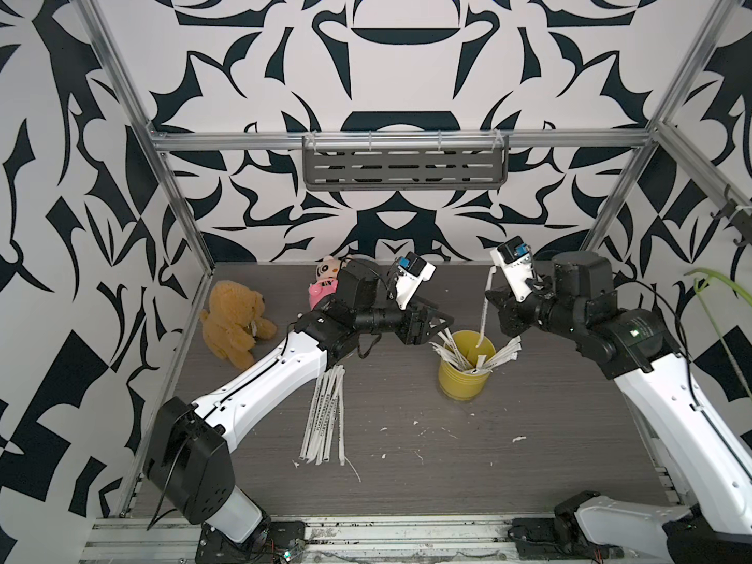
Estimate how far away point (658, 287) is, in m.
0.940
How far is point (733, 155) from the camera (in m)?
0.743
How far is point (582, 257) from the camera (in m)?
0.497
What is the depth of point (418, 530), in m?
0.775
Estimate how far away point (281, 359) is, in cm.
52.1
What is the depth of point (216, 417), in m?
0.450
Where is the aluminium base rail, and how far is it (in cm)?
(415, 540), 77.1 cm
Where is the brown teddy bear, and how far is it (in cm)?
(233, 320), 88.5 cm
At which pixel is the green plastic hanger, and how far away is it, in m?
(699, 284), 0.802 m
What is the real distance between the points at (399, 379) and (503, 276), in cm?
46.5
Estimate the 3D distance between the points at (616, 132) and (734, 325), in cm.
50.5
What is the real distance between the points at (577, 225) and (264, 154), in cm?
90.6
